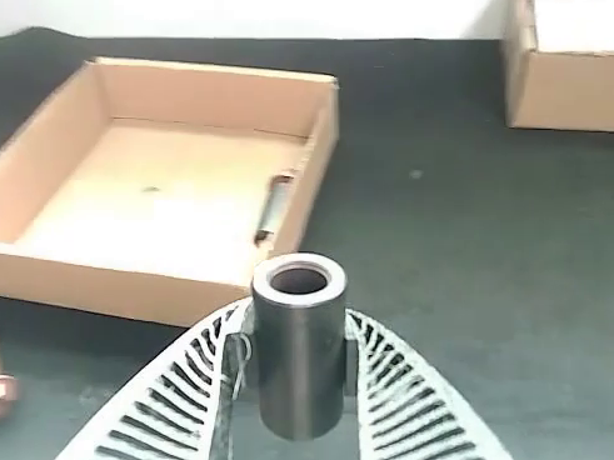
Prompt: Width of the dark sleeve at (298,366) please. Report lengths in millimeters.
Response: Best guess: 19 millimeters.

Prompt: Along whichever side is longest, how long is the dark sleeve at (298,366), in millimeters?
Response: 41 millimeters, roughly.

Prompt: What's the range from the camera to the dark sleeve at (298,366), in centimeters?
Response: The dark sleeve at (298,366) sits about 11.4 centimeters away.

